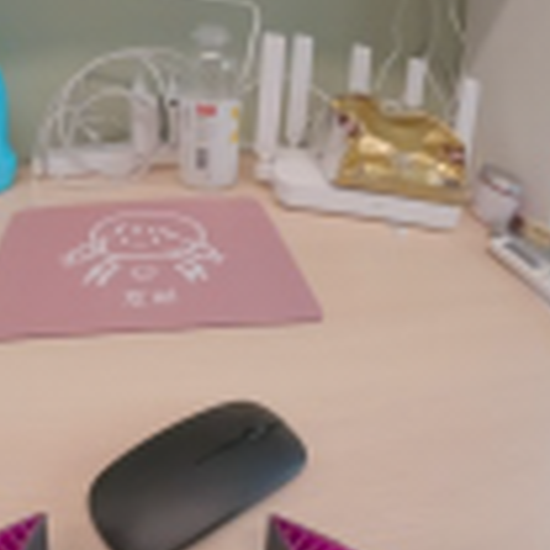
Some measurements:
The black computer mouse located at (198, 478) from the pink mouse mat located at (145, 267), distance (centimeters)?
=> That's roughly 21.0cm.
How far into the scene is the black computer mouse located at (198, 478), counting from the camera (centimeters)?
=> Approximately 19.3cm.
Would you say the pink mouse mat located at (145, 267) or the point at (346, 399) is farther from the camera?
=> Farther: the pink mouse mat located at (145, 267)
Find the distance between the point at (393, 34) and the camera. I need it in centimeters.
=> I'd say 59.9cm.
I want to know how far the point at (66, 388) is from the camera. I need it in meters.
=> Maybe 0.248m.
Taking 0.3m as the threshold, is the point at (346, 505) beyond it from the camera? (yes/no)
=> no
